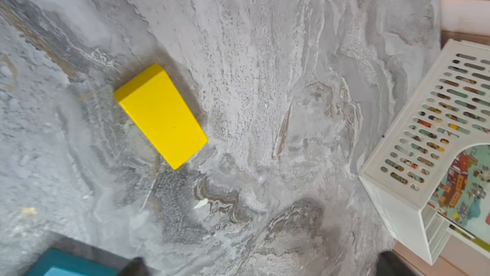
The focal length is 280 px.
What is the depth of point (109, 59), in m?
0.156
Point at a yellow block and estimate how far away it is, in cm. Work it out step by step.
Pixel: (150, 99)
Endpoints: (134, 78), (194, 153)
Span in pixels = √((194 − 134)² + (153 − 78)²) = 96 px
Physical span ≈ 6.1 cm
Distance = focal length × physical span ÷ span in pixels = 280 × 6.1 ÷ 96 = 17.8 cm
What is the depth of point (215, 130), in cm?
21.8
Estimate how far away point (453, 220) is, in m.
0.374
